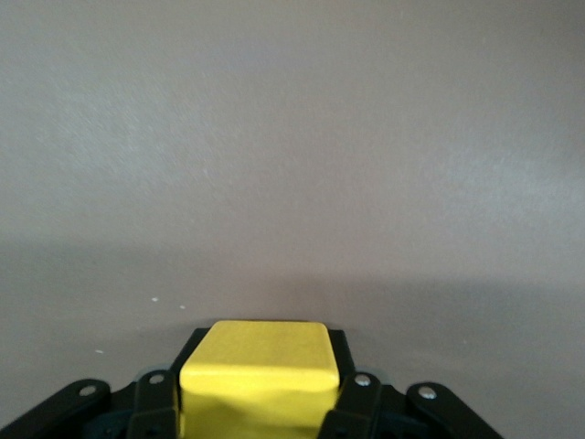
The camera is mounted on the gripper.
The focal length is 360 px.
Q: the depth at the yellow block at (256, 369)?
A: 4.3 inches
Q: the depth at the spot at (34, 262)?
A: 6.3 inches
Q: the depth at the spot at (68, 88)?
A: 6.3 inches
